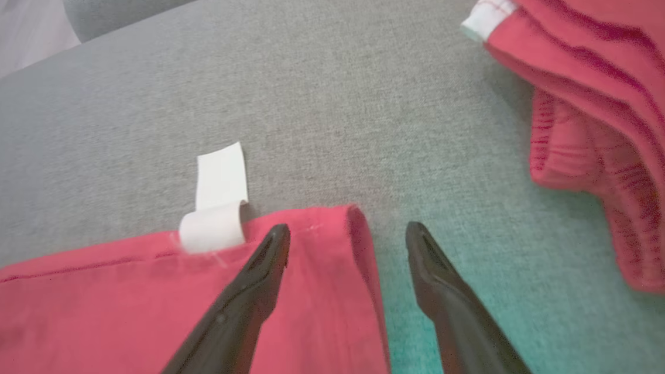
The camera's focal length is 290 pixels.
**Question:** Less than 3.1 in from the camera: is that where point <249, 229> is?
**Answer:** No.

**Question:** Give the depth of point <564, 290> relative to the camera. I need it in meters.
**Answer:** About 0.102 m.

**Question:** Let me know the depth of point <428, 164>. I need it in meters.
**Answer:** About 0.132 m.

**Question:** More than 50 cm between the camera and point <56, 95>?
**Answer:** No.

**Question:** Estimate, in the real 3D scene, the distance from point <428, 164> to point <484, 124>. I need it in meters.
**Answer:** About 0.033 m.

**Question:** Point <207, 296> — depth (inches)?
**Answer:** About 4.8 in.

